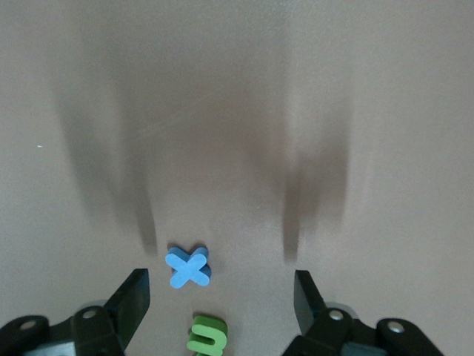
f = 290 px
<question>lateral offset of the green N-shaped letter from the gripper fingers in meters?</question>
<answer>It comes to 0.010 meters to the left.</answer>
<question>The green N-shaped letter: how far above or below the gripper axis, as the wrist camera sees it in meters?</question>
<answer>Moving 0.043 meters down aligns it.</answer>
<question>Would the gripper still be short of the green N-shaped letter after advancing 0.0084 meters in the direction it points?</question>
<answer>Yes.</answer>
